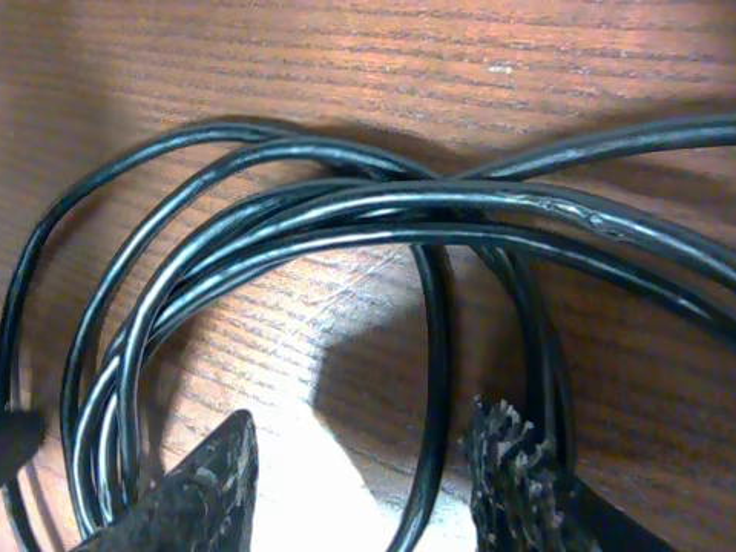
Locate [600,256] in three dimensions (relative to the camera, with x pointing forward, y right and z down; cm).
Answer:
(8.5, 3.9, -0.3)

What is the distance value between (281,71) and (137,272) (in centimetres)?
6.4

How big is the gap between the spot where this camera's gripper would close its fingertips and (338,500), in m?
0.022

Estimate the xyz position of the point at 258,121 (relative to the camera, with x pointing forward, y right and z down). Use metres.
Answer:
(0.114, -0.025, -0.036)

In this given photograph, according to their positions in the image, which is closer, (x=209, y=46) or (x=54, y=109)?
(x=209, y=46)

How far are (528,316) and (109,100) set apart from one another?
0.120 metres

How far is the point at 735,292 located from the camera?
0.079 meters

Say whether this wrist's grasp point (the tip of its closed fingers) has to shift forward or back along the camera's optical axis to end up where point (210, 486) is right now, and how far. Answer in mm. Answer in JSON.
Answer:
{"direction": "back", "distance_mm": 26}

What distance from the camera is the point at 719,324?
0.080 m

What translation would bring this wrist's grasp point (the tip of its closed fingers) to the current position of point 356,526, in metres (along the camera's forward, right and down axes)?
(0.014, 0.001, 0.020)

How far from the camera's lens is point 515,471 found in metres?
0.072

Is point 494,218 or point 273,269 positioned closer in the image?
point 494,218

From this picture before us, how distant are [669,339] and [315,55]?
0.089 metres

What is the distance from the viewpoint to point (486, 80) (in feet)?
0.311

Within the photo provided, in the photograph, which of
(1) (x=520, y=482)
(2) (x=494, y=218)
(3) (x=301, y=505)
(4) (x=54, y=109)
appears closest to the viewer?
(1) (x=520, y=482)

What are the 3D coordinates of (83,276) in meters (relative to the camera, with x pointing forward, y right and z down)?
(0.138, -0.081, 0.000)

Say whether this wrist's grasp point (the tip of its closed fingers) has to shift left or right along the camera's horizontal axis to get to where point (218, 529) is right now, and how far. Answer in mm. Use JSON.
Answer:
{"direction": "left", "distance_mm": 20}

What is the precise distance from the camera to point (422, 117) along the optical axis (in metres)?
0.100

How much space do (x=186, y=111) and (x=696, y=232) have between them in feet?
0.367

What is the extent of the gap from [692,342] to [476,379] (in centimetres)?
3.7

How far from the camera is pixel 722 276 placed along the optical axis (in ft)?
0.255

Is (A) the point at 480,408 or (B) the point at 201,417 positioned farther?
(B) the point at 201,417

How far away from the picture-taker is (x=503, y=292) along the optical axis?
0.312ft

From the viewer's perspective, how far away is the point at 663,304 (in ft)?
0.273

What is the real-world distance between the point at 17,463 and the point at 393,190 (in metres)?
0.132

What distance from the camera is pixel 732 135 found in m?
0.078

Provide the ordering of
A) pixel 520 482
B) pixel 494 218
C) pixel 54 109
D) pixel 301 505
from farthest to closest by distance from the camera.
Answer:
1. pixel 54 109
2. pixel 301 505
3. pixel 494 218
4. pixel 520 482
